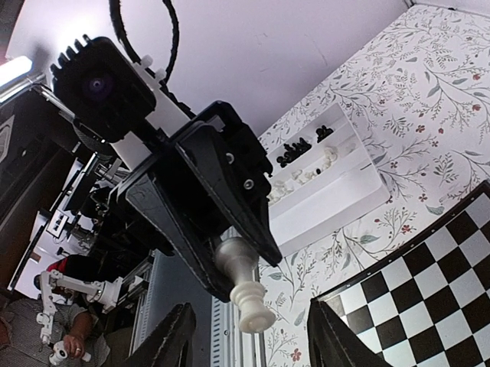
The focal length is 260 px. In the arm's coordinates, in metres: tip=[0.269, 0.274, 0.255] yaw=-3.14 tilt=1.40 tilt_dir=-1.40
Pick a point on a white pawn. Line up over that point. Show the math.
White pawn: pixel (235, 259)
Going straight down, the gripper lands at: (249, 315)
Offset right in the picture ≈ 0.006 m, after correcting for the viewing angle (in raw pixels, the point is left of the landing spot)
Offset up in the picture ≈ 0.018 m
Picture right, in the arm's axes = (cos(yaw), sin(yaw)) = (cos(-3.14), sin(-3.14)) = (-1.000, -0.002)
Picture up, in the arm's axes = (-sin(yaw), cos(yaw)) = (0.002, -1.000)
Move = offset right · picture right + offset up · picture up = 0.006 · (-1.000, -0.002) + 0.018 · (0.002, -1.000) = (-0.006, -0.018) m
New position = tip + move = (0.269, 0.274) + (-0.006, -0.018) = (0.263, 0.256) m
Length of the move = √((-0.006)² + (-0.018)²) = 0.019 m
Lined up to begin with (within 0.02 m)? 0.019 < 0.02, so yes
